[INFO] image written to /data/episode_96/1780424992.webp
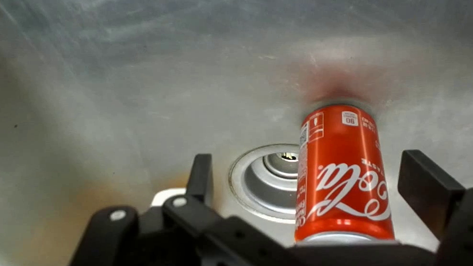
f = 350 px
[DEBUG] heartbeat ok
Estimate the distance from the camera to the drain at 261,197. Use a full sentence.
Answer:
Relative to the camera, the drain at 261,197 sits at a depth of 371 millimeters.
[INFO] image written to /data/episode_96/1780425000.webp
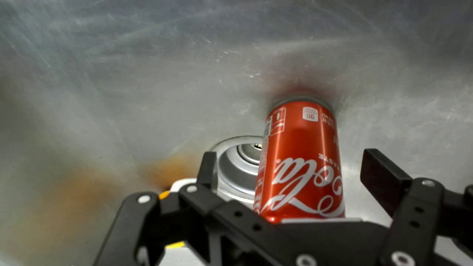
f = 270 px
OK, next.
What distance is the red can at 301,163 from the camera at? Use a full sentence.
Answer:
In camera coordinates, the red can at 301,163 has a depth of 166 millimeters.
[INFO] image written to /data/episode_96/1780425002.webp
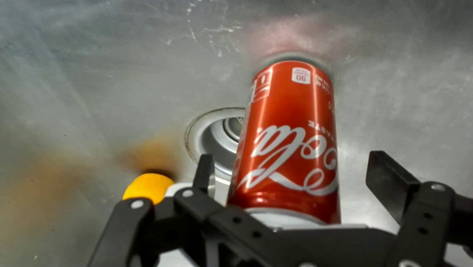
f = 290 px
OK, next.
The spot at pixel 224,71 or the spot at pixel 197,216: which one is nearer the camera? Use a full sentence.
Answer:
Measured from the camera, the closer of the spot at pixel 224,71 and the spot at pixel 197,216 is the spot at pixel 197,216.
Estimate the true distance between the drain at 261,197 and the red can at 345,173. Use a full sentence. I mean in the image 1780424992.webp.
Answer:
The distance of the drain at 261,197 from the red can at 345,173 is about 172 millimeters.
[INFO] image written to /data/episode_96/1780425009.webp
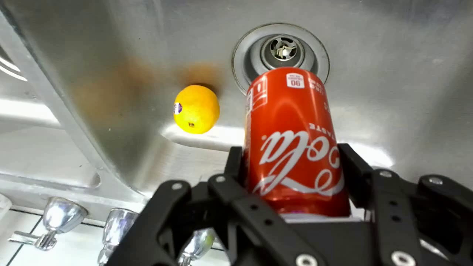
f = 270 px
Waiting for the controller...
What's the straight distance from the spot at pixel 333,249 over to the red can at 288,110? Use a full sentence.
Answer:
The estimated distance from the red can at 288,110 to the spot at pixel 333,249 is 80 millimeters.
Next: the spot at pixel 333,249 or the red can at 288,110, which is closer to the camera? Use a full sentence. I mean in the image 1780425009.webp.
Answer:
Between the red can at 288,110 and the spot at pixel 333,249, the nearer to the camera turns out to be the spot at pixel 333,249.
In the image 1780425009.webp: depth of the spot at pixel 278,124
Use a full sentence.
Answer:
The camera depth at the spot at pixel 278,124 is 143 millimeters.
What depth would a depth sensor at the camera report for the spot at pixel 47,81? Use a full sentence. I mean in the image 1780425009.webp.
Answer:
Relative to the camera, the spot at pixel 47,81 sits at a depth of 219 millimeters.
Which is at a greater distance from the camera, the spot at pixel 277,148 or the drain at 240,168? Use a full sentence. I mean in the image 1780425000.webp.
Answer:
Comparing the spot at pixel 277,148 with the drain at 240,168, the object at greater depth is the drain at 240,168.
